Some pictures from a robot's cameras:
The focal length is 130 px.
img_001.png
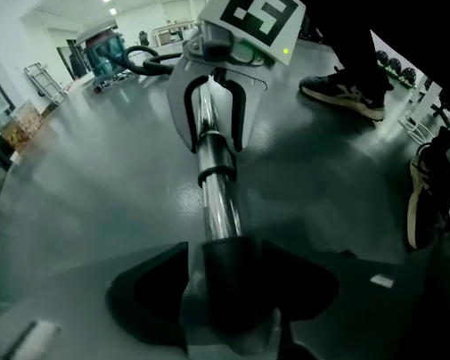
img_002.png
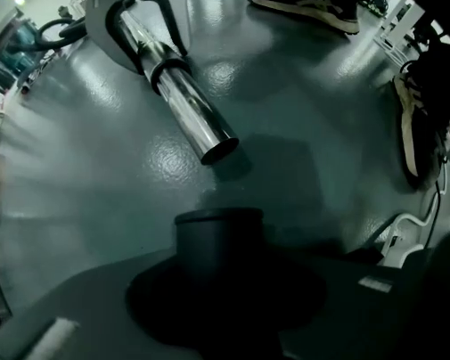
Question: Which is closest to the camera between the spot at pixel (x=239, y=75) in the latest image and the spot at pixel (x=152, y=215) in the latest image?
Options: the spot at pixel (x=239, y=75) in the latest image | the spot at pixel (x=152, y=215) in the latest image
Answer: the spot at pixel (x=152, y=215) in the latest image

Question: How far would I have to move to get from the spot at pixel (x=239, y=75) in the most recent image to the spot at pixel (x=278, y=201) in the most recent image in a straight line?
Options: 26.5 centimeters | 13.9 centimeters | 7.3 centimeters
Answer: 13.9 centimeters

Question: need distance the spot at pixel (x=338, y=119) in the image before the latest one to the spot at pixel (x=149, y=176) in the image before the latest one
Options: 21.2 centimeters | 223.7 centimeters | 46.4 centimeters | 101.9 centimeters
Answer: 46.4 centimeters

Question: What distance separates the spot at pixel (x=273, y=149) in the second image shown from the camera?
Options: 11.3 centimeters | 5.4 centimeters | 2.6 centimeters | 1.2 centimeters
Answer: 11.3 centimeters

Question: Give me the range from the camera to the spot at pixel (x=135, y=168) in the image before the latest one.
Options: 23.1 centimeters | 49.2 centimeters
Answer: 23.1 centimeters

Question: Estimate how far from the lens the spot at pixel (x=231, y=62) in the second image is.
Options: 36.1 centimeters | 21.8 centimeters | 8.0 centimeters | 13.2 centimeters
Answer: 13.2 centimeters

